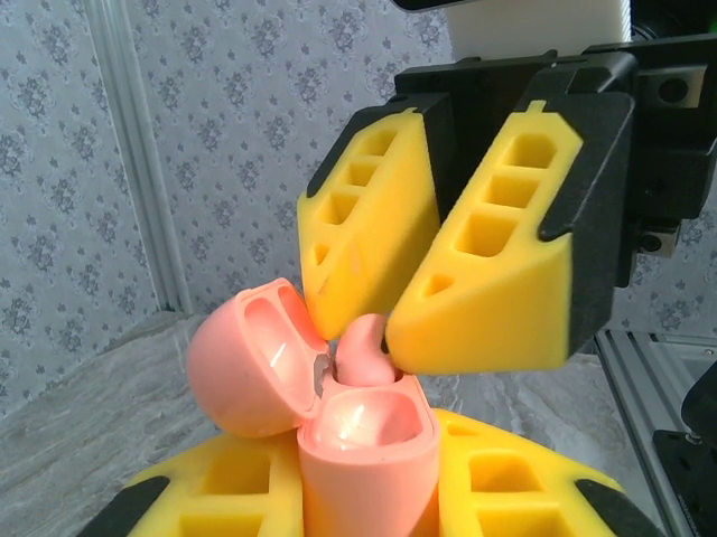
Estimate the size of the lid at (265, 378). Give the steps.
True size ≈ 2.2 cm
Edge pixels: (223, 304), (293, 428)
Size in the image = √((293 - 223)² + (428 - 304)²) = 142 px
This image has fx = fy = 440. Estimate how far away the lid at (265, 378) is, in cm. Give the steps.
Distance from the camera = focal length × true size / size in the image = 440 × 2.2 / 142 = 6.8 cm
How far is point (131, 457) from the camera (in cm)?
45.8
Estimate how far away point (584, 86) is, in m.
0.10
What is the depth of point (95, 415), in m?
0.52
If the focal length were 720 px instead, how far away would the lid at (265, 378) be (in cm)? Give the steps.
Distance from the camera = focal length × true size / size in the image = 720 × 2.2 / 142 = 11.2 cm
